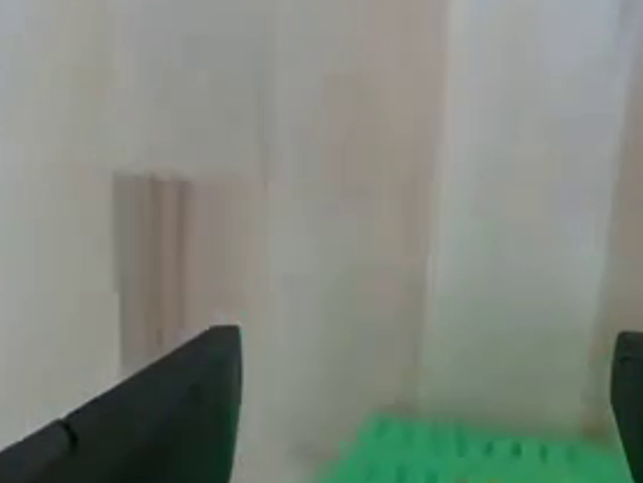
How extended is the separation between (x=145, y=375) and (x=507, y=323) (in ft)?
0.41

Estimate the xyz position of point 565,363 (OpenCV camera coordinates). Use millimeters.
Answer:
(63, 31, 192)

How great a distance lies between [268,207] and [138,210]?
0.117 feet

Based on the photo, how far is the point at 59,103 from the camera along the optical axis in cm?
19.8

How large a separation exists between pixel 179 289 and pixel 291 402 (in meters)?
0.04

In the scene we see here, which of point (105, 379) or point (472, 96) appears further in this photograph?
point (105, 379)

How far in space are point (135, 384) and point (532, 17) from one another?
129 mm

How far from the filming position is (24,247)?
0.21 meters

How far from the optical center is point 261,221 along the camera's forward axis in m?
0.20

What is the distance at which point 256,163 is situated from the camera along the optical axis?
0.19 m

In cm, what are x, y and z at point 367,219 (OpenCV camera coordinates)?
(1.2, -0.6, 19.1)

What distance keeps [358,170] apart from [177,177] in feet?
0.16

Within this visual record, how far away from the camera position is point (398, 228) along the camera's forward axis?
190 millimetres

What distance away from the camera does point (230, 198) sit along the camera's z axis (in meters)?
0.20

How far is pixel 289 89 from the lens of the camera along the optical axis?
185 mm

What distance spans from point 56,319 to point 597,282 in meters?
0.15

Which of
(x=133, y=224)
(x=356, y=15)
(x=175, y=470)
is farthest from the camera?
(x=133, y=224)

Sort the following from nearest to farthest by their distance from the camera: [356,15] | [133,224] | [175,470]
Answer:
[175,470] < [356,15] < [133,224]

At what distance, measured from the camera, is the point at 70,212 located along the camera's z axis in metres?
0.21

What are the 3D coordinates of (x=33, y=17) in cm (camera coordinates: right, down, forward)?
(-7.3, -5.7, 19.3)

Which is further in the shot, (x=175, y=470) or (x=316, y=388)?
(x=316, y=388)

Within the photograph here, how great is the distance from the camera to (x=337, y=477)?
6.61 inches

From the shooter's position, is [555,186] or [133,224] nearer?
[555,186]
